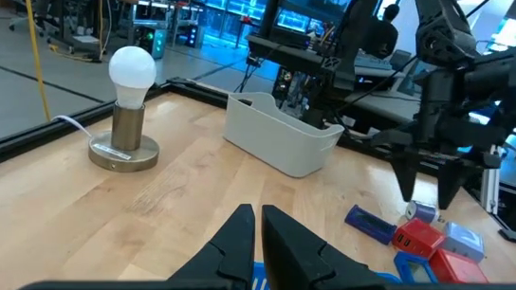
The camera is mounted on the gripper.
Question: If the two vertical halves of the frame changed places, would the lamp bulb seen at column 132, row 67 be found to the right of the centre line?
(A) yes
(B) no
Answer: A

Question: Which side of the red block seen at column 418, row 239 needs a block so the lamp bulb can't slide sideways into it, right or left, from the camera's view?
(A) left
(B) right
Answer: A

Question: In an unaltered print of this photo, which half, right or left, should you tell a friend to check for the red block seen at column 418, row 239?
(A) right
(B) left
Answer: A

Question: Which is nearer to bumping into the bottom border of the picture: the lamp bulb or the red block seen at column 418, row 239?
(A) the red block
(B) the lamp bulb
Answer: A

